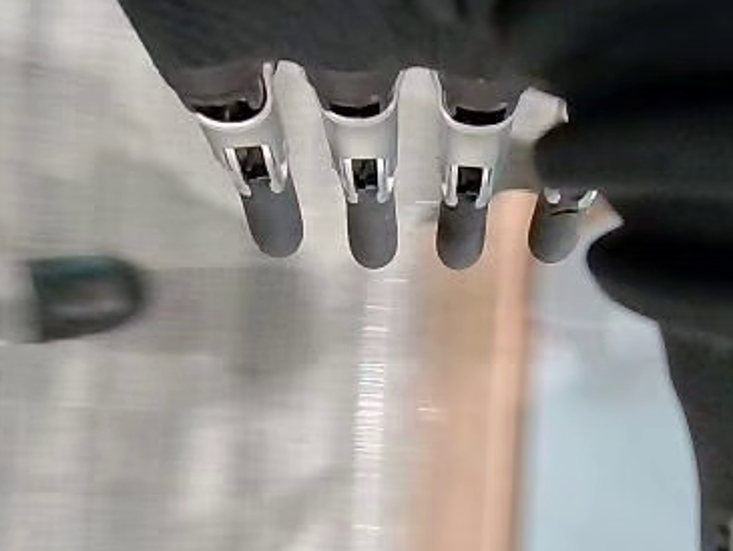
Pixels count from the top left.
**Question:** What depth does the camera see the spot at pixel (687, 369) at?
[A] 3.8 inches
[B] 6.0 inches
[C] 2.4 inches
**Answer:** C

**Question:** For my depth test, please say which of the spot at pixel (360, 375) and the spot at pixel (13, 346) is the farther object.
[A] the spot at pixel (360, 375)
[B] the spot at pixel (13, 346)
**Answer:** A

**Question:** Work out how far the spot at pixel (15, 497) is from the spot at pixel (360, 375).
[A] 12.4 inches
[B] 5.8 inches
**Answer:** A

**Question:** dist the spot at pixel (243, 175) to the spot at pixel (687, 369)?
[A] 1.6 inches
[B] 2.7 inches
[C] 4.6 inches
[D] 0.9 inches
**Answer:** C

